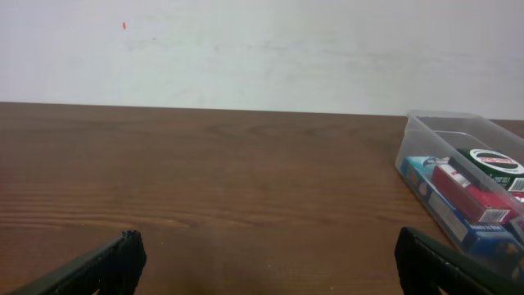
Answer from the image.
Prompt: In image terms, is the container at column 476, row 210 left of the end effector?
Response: No.

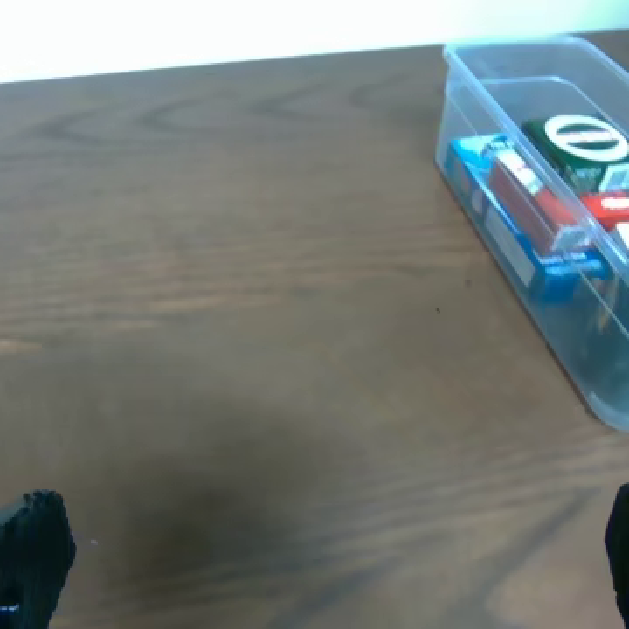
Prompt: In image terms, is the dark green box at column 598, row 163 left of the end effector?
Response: No.

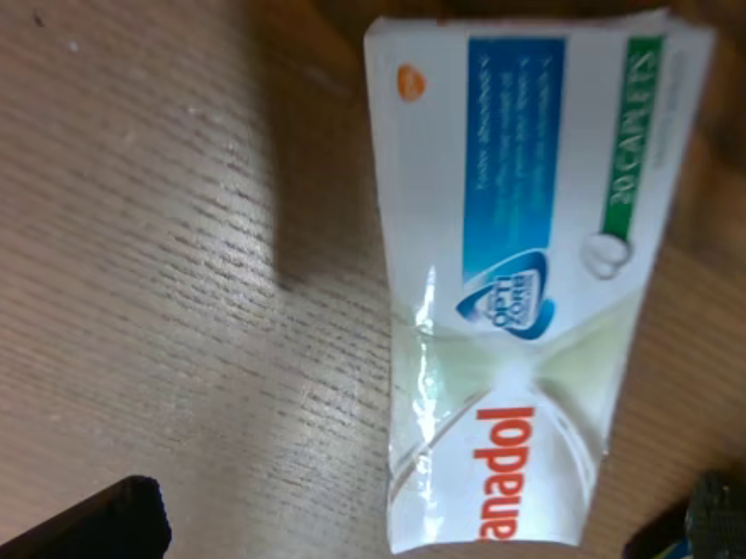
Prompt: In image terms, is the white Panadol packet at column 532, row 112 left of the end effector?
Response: No.

